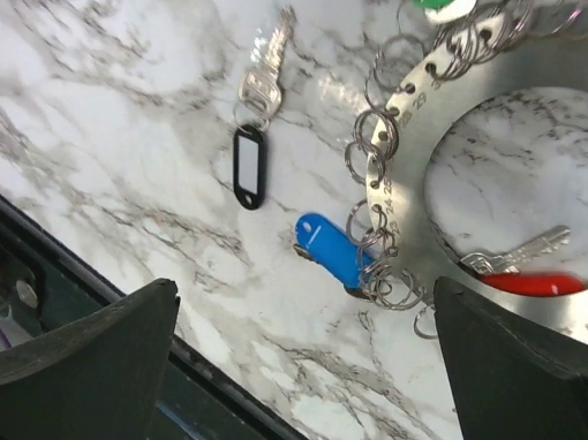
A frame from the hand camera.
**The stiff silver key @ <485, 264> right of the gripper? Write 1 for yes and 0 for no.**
1

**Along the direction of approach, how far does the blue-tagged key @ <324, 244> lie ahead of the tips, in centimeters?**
6.5 centimeters

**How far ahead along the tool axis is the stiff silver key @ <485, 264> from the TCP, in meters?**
0.035 meters

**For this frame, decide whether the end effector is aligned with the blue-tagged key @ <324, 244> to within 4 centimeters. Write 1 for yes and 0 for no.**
0

